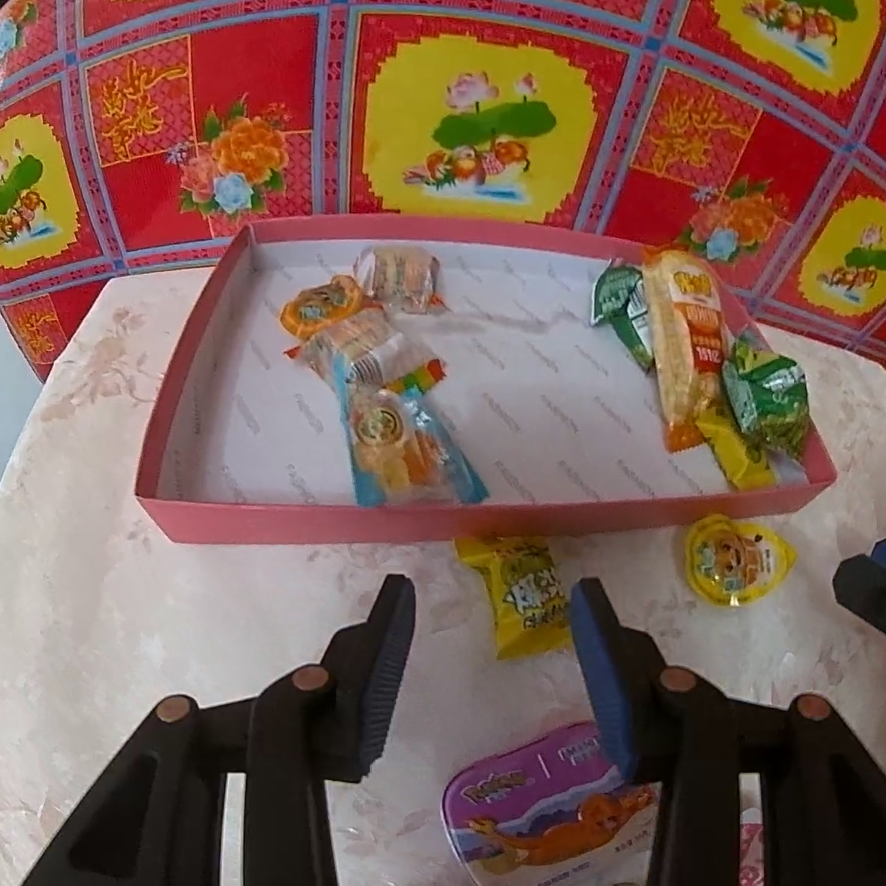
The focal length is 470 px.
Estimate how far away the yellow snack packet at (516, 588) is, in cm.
15.9
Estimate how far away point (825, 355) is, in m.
0.297
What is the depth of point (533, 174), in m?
0.214
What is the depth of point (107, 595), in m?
0.122
